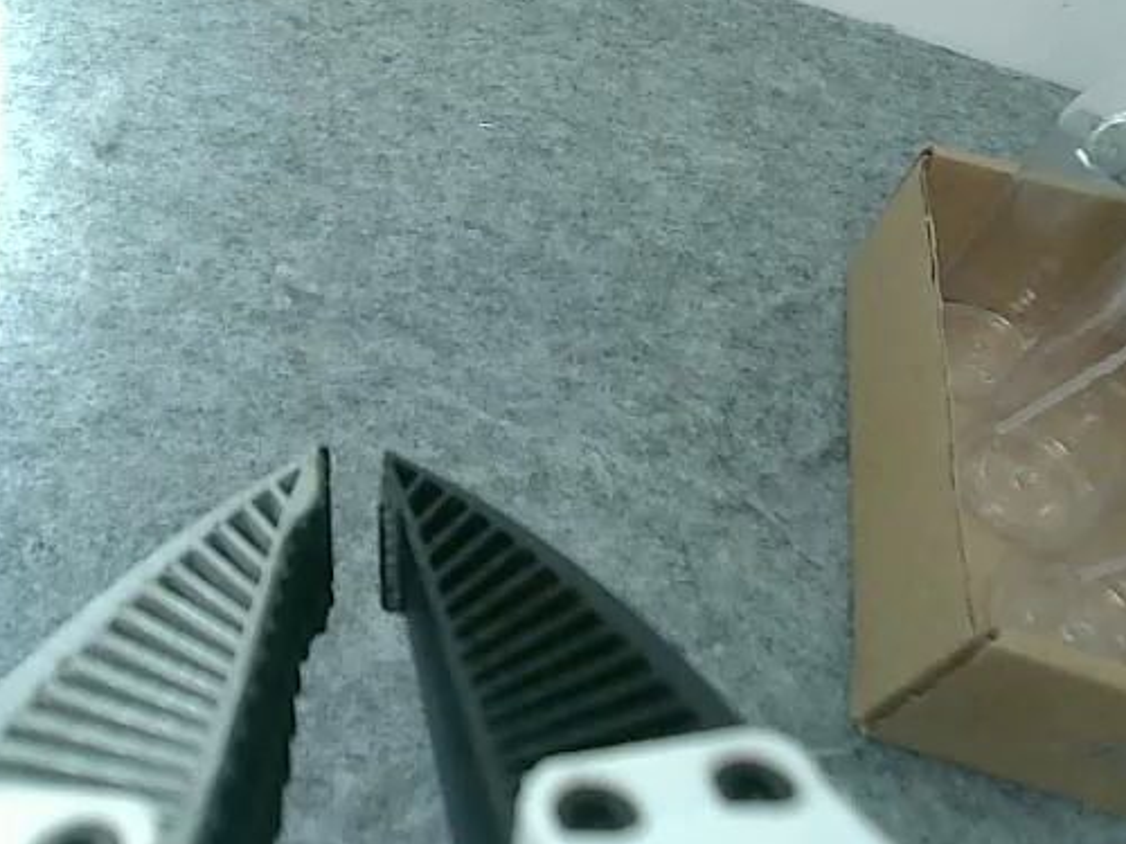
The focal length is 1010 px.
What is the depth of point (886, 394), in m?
0.298
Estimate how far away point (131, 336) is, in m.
0.317
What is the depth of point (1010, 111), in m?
0.456
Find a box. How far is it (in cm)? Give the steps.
Position in the image: (901, 446)
Edge pixels: (1007, 165), (1007, 777)
Size in pixels = 777 − 165 = 612 px
Real size ≈ 17.7 cm
Depth = focal length × real size / size in pixels = 1010 × 17.7 / 612 = 29.2 cm
